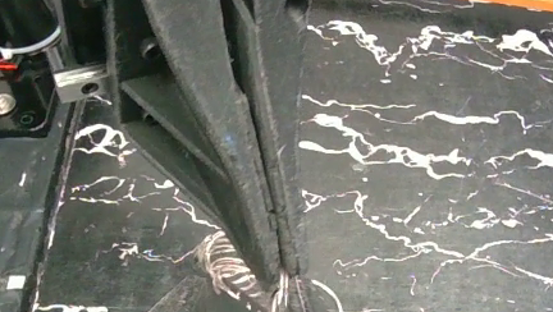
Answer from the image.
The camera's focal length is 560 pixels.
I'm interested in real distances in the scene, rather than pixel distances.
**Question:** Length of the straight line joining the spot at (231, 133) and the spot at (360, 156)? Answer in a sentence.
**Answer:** Going straight from the spot at (231, 133) to the spot at (360, 156) covers 26.3 cm.

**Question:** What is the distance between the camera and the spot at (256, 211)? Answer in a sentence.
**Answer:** The distance between the camera and the spot at (256, 211) comes out to 15.7 cm.

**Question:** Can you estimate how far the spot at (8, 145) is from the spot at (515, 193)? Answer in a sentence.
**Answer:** Measured in 3D, the distance from the spot at (515, 193) to the spot at (8, 145) is 36.2 cm.

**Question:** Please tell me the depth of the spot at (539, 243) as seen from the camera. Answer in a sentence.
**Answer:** The z-distance from the camera to the spot at (539, 243) is 36.3 cm.

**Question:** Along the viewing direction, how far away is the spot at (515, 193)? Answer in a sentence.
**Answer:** The spot at (515, 193) has a depth from the camera of 38.7 cm.

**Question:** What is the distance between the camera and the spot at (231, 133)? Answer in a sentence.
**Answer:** The camera depth at the spot at (231, 133) is 15.0 cm.

